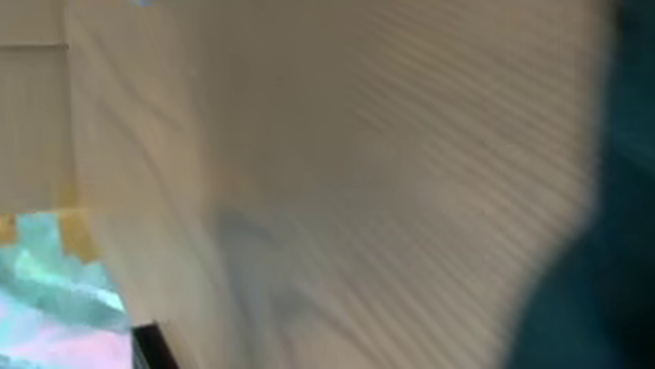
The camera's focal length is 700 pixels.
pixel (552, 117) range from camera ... 18 centimeters
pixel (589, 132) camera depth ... 17 centimeters
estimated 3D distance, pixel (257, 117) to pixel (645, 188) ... 22 centimeters
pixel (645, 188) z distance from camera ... 15 centimeters
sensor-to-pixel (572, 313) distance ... 18 centimeters
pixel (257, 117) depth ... 35 centimeters
